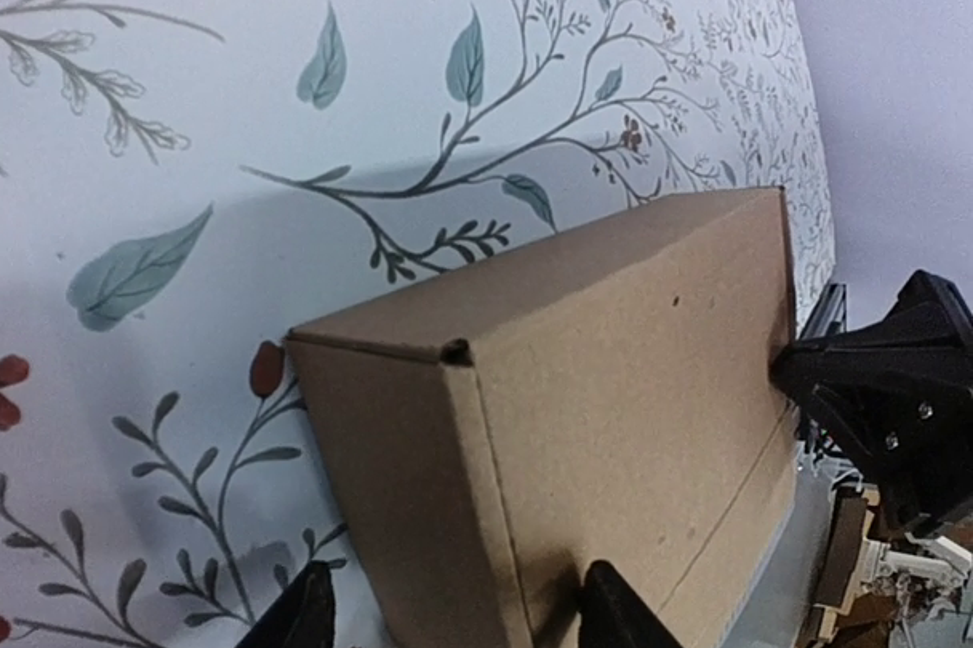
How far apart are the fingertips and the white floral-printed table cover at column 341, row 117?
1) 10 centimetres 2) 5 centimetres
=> 1
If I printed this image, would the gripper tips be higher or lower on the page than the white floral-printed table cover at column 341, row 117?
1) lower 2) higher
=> 1
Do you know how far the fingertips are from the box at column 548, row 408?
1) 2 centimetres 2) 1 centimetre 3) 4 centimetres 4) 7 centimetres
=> 3
